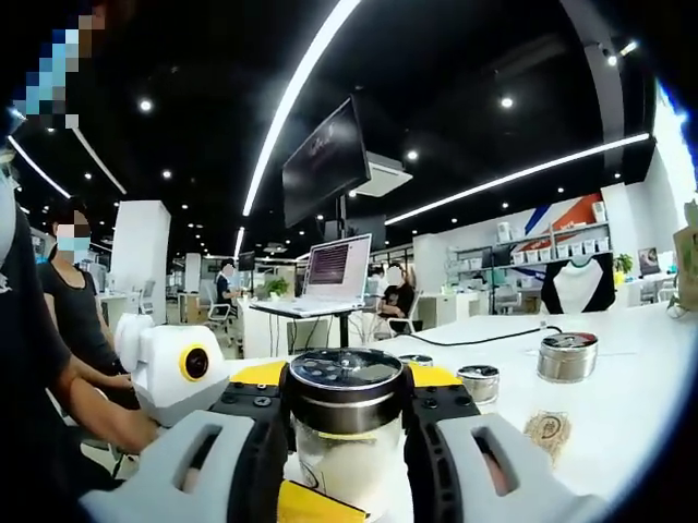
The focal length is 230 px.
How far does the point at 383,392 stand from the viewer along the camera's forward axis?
0.266 feet

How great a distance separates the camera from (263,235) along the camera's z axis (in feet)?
18.44

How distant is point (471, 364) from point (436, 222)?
551.8cm

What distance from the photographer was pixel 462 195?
3561 mm

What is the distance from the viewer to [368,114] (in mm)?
2428

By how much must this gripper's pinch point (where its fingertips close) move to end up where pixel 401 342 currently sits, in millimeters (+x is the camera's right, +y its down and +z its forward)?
(155, 191, 529)

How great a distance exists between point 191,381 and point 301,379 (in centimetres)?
9.5

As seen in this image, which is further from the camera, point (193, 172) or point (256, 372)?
point (193, 172)

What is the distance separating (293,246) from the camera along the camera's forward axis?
563.5cm

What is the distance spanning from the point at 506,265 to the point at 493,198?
2060 mm

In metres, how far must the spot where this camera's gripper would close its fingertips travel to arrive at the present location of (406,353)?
0.47

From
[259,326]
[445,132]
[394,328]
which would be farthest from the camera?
[445,132]

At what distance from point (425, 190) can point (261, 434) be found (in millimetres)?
4729

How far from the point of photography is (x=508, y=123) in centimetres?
209.7

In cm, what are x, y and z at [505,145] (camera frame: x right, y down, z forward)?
(240.9, -177.1, 255.9)

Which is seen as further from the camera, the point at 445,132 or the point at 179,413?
the point at 445,132

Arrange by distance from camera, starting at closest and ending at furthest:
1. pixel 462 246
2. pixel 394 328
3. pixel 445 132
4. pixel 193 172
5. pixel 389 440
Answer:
pixel 389 440
pixel 394 328
pixel 445 132
pixel 193 172
pixel 462 246

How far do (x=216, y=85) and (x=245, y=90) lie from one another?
1.187 ft

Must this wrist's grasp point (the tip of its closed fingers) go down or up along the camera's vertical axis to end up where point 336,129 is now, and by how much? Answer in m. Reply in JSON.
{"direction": "up", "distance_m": 0.537}

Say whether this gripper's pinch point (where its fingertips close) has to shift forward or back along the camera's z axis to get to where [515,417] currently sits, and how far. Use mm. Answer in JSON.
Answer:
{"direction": "forward", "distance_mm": 45}

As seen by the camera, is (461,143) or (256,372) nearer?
(256,372)

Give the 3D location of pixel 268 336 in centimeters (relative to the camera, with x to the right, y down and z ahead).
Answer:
(-68.3, 65.1, 186.3)

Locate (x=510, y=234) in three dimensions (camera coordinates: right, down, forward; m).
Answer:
(3.658, -0.602, 4.182)

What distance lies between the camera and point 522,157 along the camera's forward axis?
2711 mm

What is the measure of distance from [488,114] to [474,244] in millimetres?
3391

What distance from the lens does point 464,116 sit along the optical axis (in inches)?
86.98

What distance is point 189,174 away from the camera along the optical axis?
3226mm
